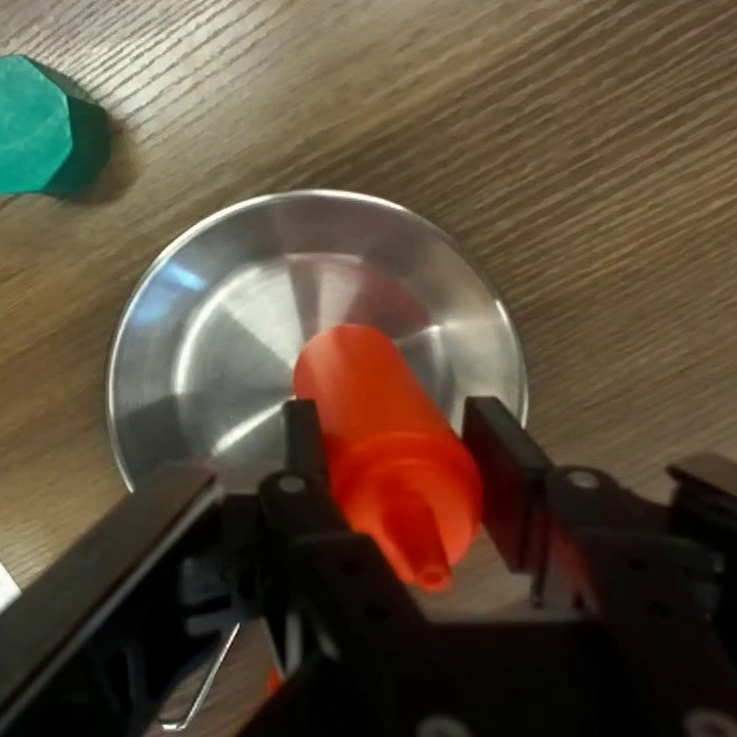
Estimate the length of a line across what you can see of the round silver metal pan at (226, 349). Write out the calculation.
Actual span ≈ 12.9 cm
Edge pixels: (107, 364), (494, 291)
Span in pixels = √((494 - 107)² + (364 - 291)²) = 394 px
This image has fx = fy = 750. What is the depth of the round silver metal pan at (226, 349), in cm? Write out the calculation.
Distance = focal length × actual span / span in pixels = 750 × 12.9 / 394 = 24.6 cm
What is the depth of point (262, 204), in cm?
23.8
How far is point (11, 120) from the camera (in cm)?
22.0
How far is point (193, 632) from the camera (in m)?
0.095
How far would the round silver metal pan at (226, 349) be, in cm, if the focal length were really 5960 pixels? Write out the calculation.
Distance = focal length × actual span / span in pixels = 5960 × 12.9 / 394 = 195.1 cm
